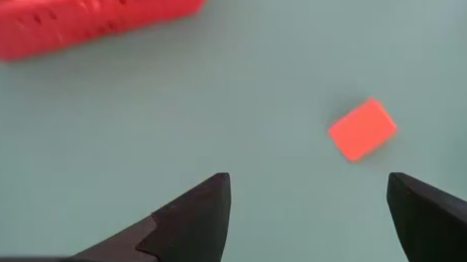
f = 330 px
If the goal is to get the red basket at pixel [17, 28] nearer the photo's vertical midline, should I tap its left or right side?
Answer:
Left
Would taping a card over the left half of the image leave the red basket at pixel [17, 28] mostly uncovered?
Answer:
No
Gust hitting the bright red bar block at pixel [364, 128] on its centre-facing side: would it move left or right in the photo?
Answer:
Right
